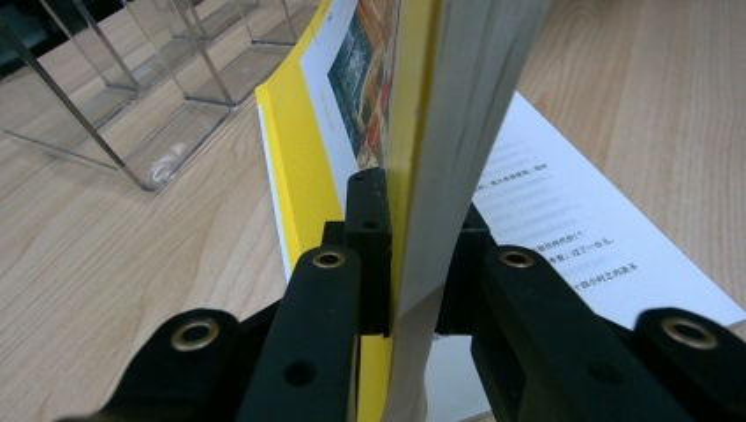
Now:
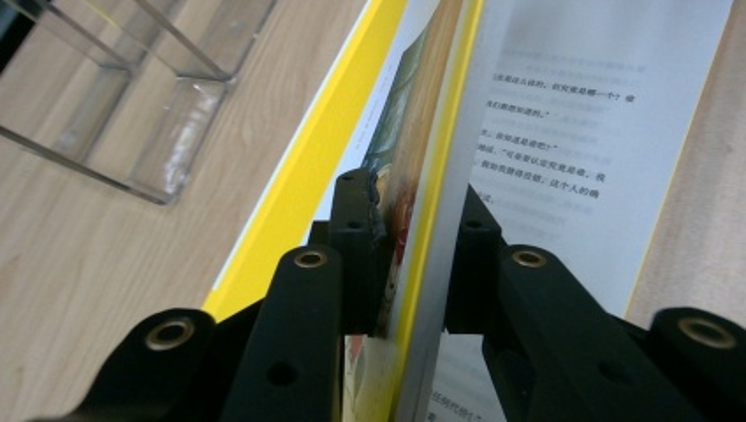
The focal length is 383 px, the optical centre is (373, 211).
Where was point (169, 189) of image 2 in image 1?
[156, 179]
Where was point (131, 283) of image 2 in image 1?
[86, 259]
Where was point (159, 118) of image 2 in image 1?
[157, 128]
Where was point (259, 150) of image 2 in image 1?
[249, 160]
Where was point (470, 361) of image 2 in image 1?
hidden
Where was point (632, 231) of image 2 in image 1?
[556, 236]
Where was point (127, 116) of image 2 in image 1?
[124, 125]
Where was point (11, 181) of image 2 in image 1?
out of view
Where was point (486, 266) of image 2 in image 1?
on the gripper
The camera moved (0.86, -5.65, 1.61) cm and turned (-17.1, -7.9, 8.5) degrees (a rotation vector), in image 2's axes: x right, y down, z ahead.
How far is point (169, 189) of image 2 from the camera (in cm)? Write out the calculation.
In image 1: (156, 179)
Lens distortion: small
Without the rotation = (156, 179) rotated by (17.1, 7.9, -8.5) degrees = (200, 94)
Shift in y = 94 - 189 = -95 px
Pixels from centre = 94 - 211 = -117 px
Depth = (focal length × move down - pixels from centre × move ahead) / shift = (383 × (-5.65) - (-117) × 1.61) / (-95) = (-2163.95 - (-188.37)) / (-95) = -1975.58 / (-95) = 20.8 cm
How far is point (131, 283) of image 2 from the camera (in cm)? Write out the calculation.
In image 1: (86, 259)
Lens distortion: small
Without the rotation = (86, 259) rotated by (17.1, 7.9, -8.5) degrees = (164, 180)
Shift in y = 180 - 283 = -103 px
Pixels from centre = 180 - 211 = -31 px
Depth = (focal length × move down - pixels from centre × move ahead) / shift = (383 × (-5.65) - (-31) × 1.61) / (-103) = (-2163.95 - (-49.91)) / (-103) = -2114.04 / (-103) = 20.5 cm
